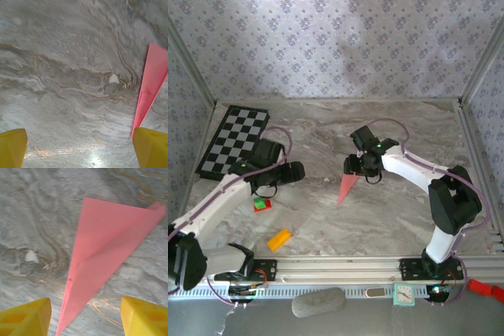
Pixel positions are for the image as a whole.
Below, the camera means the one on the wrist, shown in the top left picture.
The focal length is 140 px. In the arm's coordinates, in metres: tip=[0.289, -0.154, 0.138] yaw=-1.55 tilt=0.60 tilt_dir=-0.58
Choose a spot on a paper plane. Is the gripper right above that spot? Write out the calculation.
Paper plane: at (154, 82)
Going straight down, the gripper lands at: (49, 110)
Offset right in the image ≈ 0.214 m
Offset up in the image ≈ 0.046 m
Image right, in the arm's axes = (cos(yaw), sin(yaw)) = (cos(-1.55), sin(-1.55)) = (0.021, -1.000)
Image up, in the arm's axes = (-sin(yaw), cos(yaw)) = (1.000, 0.021)
Move = offset right × image right + offset up × image up = 0.214 × (0.021, -1.000) + 0.046 × (1.000, 0.021) = (0.050, -0.213) m
New position = tip + move = (0.289, -0.154) + (0.050, -0.213) = (0.339, -0.367) m
Length of the move = √(0.050² + (-0.213)²) = 0.219 m
Lined up (within 0.02 m)? 0.219 ≥ 0.02, so no
